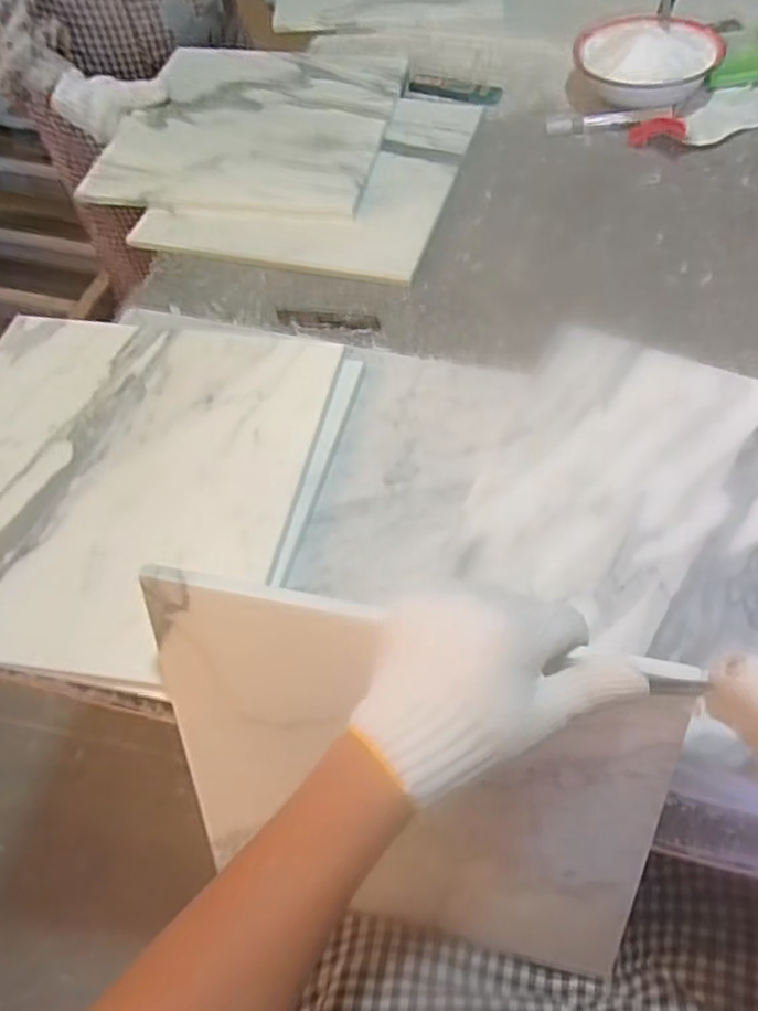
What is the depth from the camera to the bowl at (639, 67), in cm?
81.1
